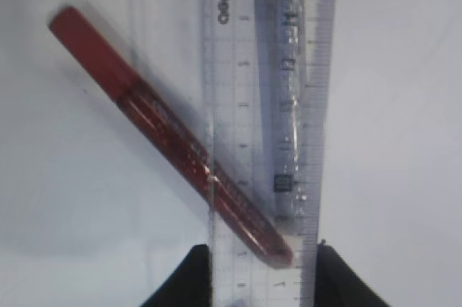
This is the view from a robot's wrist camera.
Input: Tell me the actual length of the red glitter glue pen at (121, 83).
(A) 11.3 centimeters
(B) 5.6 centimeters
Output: A
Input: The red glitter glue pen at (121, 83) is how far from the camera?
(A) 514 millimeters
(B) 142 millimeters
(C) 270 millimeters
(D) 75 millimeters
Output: B
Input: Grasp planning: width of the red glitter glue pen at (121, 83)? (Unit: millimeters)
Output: 14 millimeters.
